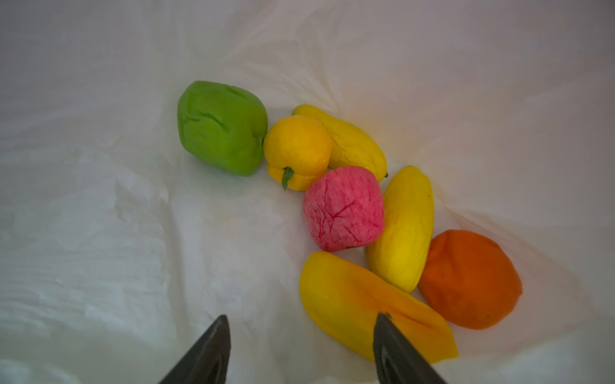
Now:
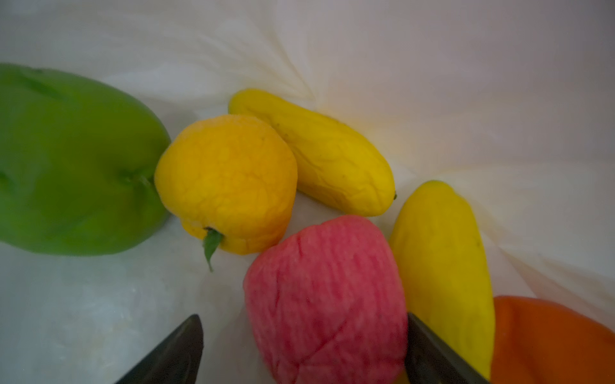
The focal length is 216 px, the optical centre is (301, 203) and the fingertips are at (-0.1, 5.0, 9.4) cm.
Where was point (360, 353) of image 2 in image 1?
[361, 215]
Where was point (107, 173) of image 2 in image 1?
[249, 133]
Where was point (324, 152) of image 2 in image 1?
[347, 140]
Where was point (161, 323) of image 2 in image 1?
[254, 218]
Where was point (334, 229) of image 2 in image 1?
[351, 167]
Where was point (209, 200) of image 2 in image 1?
[295, 149]
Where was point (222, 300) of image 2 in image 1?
[284, 213]
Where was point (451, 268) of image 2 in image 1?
[411, 202]
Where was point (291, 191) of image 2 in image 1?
[328, 155]
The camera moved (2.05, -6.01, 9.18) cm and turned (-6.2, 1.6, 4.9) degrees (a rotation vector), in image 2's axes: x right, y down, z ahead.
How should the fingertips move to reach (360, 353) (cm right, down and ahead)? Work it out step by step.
Match in image 1: (361, 215)
Lens distortion: small
Without the rotation = (361, 215) rotated by (6.2, -1.6, -4.9) degrees = (354, 187)
Parallax in y = 187 - 353 = -166 px
Pixels from centre = 187 - 203 = -16 px
Depth = (focal length * move down - pixels from centre * move ahead) / parallax = (216 * (-6.01) - (-16) * 9.18) / (-166) = (-1298.16 - (-146.88)) / (-166) = -1151.28 / (-166) = 6.9 cm
Right of the camera: about 1.9 cm
Down from the camera: about 4.5 cm
Offset = (right, down, depth) - fingertips = (1.9, 4.5, 6.9) - (-0.1, 5.0, 9.4) = (2.0, -0.5, -2.5) cm
Between the fingers? maybe
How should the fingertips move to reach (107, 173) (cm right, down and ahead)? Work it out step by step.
Match in image 1: (249, 133)
Lens distortion: small
Without the rotation = (249, 133) rotated by (6.2, -1.6, -4.9) degrees = (233, 111)
Parallax in x = 233 - 107 = 126 px
Pixels from centre = 233 - 301 = -68 px
Depth = (focal length * move right - pixels from centre * move ahead) / parallax = (216 * 2.05 - (-68) * 9.18) / 126 = (442.8 - (-624.24)) / 126 = 1067.04 / 126 = 8.5 cm
Right of the camera = (x - centre x) * depth / focal length = (107 - 301) * 8.5 / 216 = -7.6 cm
Down from the camera = (y - centre y) * depth / focal length = (173 - 203) * 8.5 / 216 = -1.2 cm
Offset = (right, down, depth) - fingertips = (-7.6, -1.2, 8.5) - (-0.1, 5.0, 9.4) = (-7.5, -6.2, -0.9) cm
Between the fingers? no
